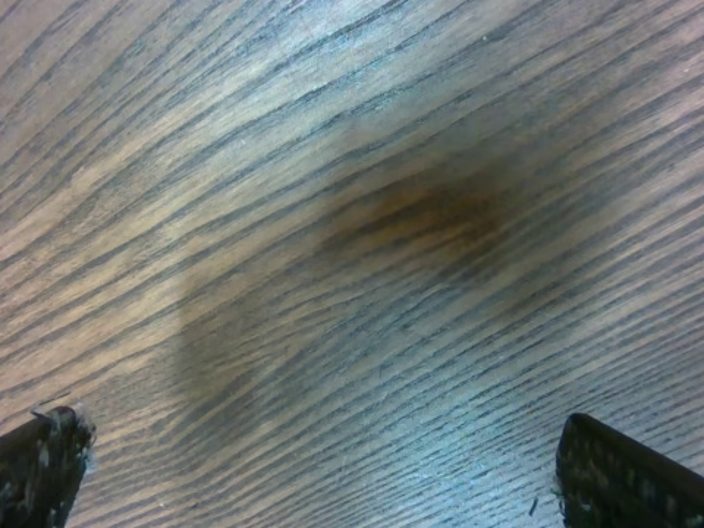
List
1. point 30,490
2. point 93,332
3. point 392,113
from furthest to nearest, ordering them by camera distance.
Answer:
point 93,332
point 392,113
point 30,490

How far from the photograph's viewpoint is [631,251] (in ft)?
0.397

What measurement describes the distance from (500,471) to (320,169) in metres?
0.100

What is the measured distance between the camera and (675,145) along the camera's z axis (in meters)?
0.114

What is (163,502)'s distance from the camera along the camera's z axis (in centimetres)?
15.5

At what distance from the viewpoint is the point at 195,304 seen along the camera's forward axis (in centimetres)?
13.6

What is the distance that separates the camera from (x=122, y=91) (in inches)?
4.84

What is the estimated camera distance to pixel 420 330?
0.432 ft

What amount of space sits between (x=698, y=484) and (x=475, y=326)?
0.065m

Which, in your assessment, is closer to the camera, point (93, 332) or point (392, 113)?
point (392, 113)

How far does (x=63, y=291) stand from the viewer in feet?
0.457

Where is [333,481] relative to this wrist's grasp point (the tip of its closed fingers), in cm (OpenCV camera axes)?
(-0.1, 3.3, 5.2)

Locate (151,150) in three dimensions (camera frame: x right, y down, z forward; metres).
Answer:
(-0.054, -0.031, 0.126)

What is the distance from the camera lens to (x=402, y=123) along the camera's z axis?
0.118 meters

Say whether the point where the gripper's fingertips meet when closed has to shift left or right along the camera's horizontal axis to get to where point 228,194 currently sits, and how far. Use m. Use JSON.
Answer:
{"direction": "left", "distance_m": 0.029}

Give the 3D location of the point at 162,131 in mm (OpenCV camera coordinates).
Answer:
(-51, -36, 125)

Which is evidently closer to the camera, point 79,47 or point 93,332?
point 79,47

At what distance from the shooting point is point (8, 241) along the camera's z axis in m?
0.137

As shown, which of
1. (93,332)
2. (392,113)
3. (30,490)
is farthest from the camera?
(93,332)

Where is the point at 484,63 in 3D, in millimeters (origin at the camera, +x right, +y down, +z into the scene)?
(31, -47, 113)

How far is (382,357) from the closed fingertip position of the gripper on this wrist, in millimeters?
43

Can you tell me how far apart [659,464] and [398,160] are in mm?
81

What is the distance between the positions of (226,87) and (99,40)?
0.036 metres

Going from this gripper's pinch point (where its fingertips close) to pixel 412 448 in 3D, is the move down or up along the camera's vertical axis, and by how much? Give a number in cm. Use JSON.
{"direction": "down", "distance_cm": 2.0}

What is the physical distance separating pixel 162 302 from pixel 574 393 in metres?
0.119

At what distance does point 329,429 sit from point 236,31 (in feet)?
0.369
